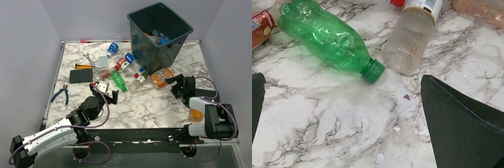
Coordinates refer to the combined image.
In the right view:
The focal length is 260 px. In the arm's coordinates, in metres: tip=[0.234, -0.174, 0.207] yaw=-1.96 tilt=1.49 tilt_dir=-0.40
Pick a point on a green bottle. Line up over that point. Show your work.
Green bottle: at (329, 36)
Spot straight below the gripper: (342, 158)
Error right in the picture ~ -0.019 m
Error up in the picture ~ 0.137 m
Picture right, in the arm's axes = (cos(yaw), sin(yaw)) = (cos(-1.96), sin(-1.96)) = (-0.379, -0.925)
Picture up, in the arm's axes = (-sin(yaw), cos(yaw)) = (0.925, -0.379)
Move = error right * picture right + error up * picture up = -0.019 * (-0.379, -0.925) + 0.137 * (0.925, -0.379) = (0.134, -0.034) m
New position = tip + move = (0.234, -0.174) + (0.134, -0.034) = (0.368, -0.208) m
Distance to move = sqrt(0.134**2 + (-0.034)**2) = 0.138 m
Lined up before the move (within 0.02 m)? 0.138 >= 0.02, so no
